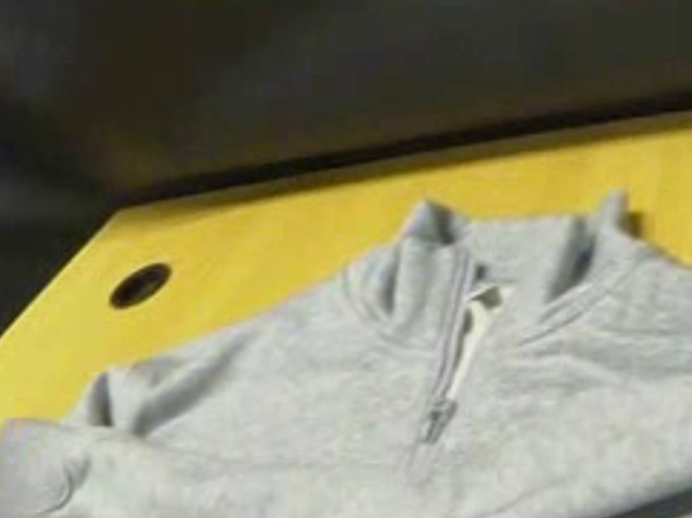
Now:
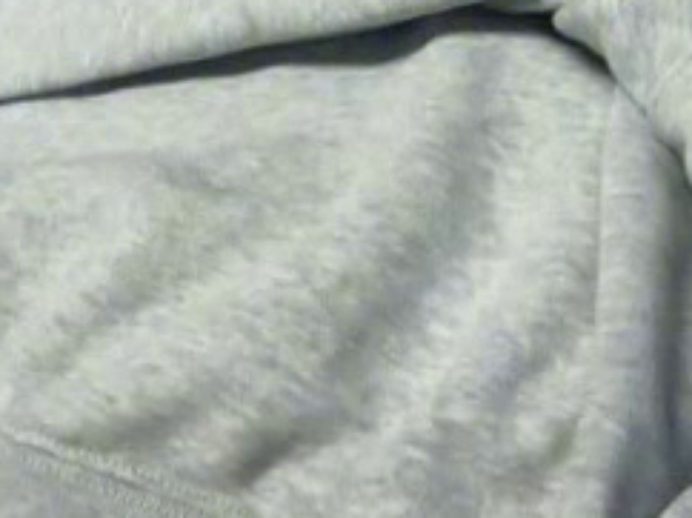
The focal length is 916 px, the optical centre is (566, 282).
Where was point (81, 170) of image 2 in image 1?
out of view
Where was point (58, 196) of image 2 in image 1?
out of view
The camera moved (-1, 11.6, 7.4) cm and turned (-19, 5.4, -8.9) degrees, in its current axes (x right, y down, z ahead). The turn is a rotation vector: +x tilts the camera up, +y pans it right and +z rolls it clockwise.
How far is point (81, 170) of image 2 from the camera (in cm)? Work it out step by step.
Match in image 1: out of view, so can't triangulate
Depth by eye ~ 21.2 cm
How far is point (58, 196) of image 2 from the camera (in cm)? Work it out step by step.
Match in image 1: out of view, so can't triangulate
Depth by eye ~ 20.5 cm
